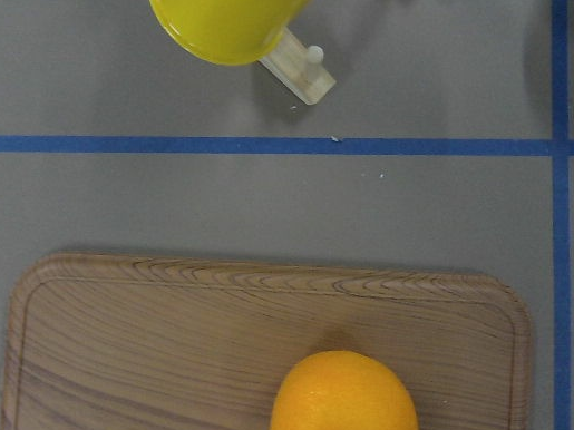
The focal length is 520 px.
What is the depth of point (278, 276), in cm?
30.3
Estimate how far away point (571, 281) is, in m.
0.315
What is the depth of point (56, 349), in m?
0.300
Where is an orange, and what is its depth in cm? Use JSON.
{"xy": [344, 409], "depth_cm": 25.5}
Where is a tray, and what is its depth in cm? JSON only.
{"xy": [142, 359], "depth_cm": 29.9}
